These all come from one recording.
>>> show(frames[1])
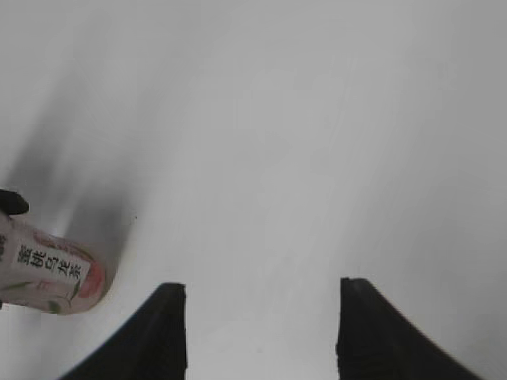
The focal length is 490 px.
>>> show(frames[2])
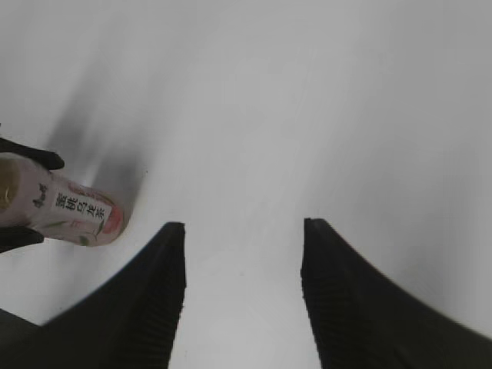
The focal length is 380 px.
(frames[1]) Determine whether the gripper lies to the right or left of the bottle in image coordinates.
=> right
